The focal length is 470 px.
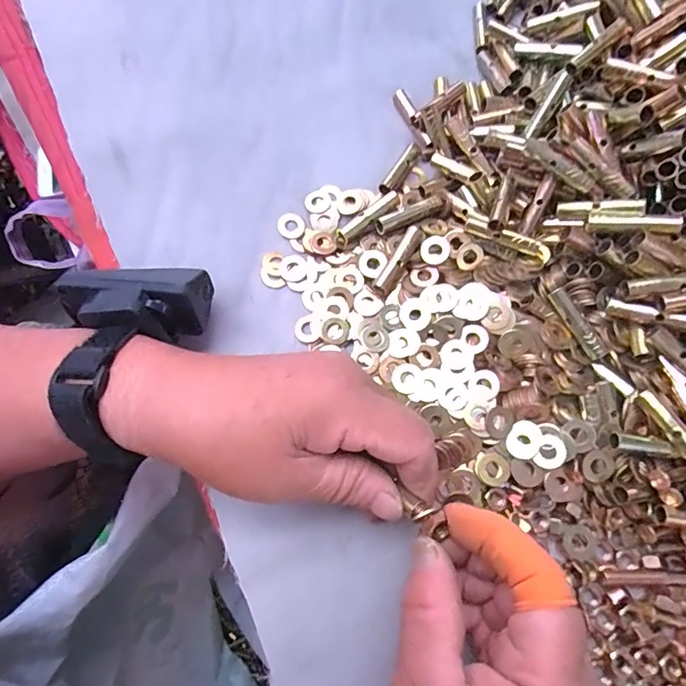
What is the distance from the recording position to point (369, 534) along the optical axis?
0.240 m

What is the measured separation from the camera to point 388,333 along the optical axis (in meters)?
0.271

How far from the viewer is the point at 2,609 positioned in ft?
0.954

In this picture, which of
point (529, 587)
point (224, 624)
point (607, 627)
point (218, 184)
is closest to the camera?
point (529, 587)

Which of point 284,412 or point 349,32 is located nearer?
point 284,412

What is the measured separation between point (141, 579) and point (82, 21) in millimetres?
473

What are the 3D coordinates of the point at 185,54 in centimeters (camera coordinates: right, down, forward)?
(-9.8, -17.9, 29.2)

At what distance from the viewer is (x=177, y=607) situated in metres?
0.535

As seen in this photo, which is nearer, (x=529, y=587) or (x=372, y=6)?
(x=529, y=587)

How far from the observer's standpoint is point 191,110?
11.23 inches

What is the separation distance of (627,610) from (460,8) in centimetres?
40.5

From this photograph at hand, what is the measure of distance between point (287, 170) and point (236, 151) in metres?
0.032

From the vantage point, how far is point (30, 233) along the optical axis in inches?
16.17

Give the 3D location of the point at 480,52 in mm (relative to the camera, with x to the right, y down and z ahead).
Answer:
(97, -204, 332)

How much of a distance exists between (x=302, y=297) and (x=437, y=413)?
0.334 feet

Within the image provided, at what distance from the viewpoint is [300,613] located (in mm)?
236

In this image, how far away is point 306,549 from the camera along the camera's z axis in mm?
238

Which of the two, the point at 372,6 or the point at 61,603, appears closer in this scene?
the point at 61,603

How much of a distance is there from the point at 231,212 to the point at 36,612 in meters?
0.277

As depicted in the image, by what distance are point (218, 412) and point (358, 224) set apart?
0.152 m

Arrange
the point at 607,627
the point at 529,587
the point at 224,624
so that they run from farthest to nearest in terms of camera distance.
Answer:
the point at 224,624, the point at 607,627, the point at 529,587

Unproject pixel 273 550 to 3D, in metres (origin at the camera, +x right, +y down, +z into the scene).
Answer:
(-0.035, 0.104, 0.236)

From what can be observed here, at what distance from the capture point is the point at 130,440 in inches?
7.92
